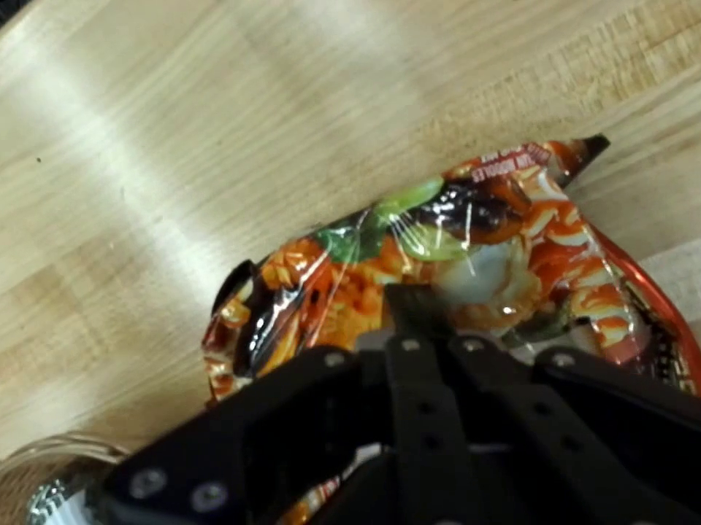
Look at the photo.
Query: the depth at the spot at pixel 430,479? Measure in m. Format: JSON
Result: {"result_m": 0.077}
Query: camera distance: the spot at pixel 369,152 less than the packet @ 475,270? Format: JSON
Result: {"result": false}
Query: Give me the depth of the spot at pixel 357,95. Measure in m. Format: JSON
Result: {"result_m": 0.201}
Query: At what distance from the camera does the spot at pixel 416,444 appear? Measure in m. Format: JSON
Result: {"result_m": 0.087}
